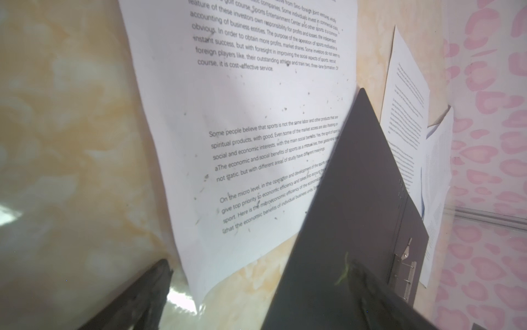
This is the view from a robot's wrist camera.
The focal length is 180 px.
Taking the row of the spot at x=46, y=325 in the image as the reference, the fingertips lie above it.
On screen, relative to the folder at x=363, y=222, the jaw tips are lower.
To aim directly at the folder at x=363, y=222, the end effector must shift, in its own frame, down.
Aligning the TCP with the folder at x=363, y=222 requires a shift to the right.
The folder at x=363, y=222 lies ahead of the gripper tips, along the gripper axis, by 0.114 m.
